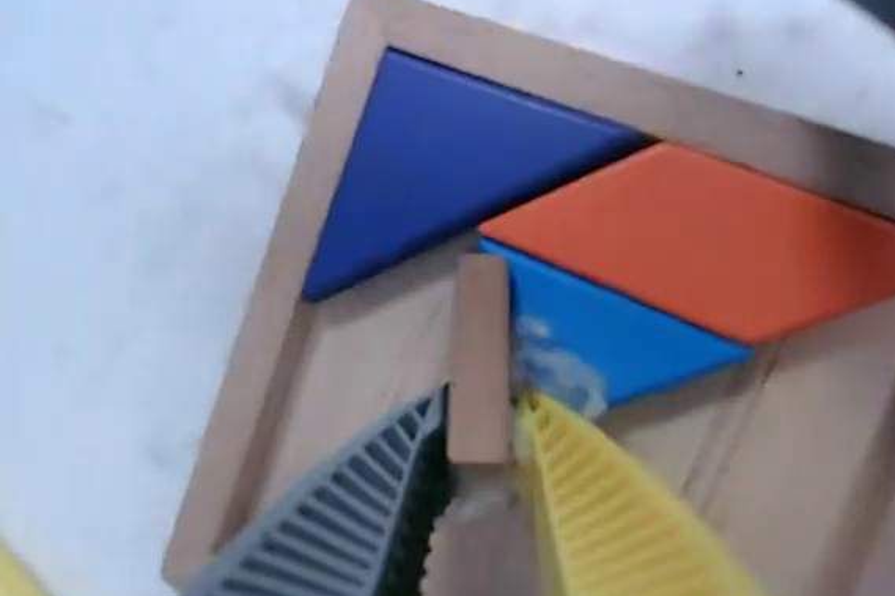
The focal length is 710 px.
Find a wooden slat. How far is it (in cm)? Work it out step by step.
Position in the image: (480, 327)
Edge pixels: (478, 253), (478, 464)
Span in the image = 464 - 253 = 211 px
Physical span ≈ 3.4 cm
Distance = focal length × physical span / span in the image = 710 × 3.4 / 211 = 11.4 cm
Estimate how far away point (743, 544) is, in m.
0.117
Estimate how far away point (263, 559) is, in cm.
8.5
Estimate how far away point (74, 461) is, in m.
0.157
